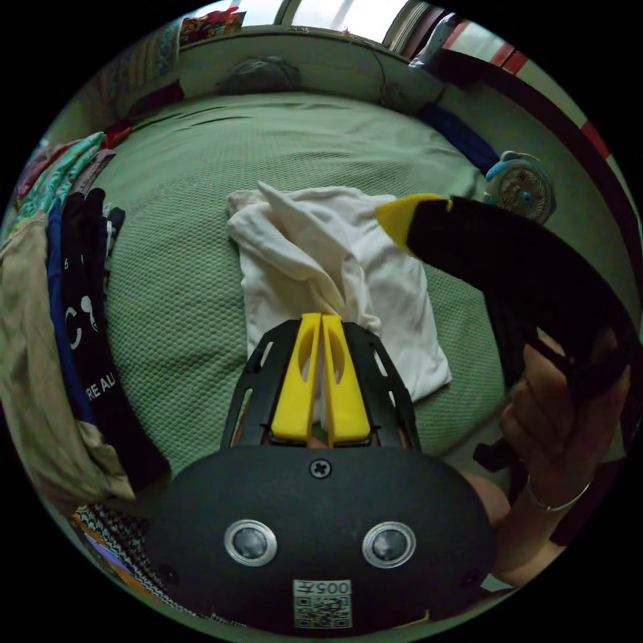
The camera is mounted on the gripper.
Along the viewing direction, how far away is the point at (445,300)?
10 inches
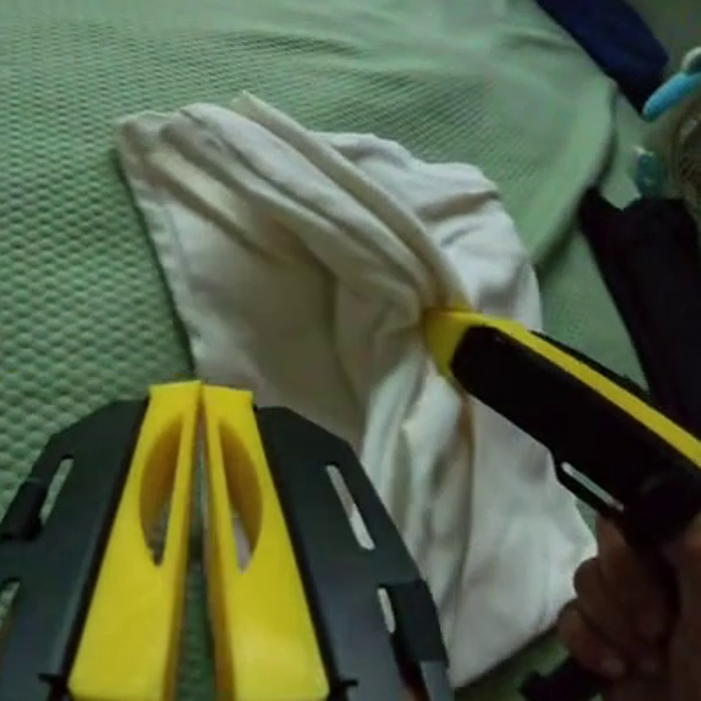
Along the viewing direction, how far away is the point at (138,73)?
11 inches
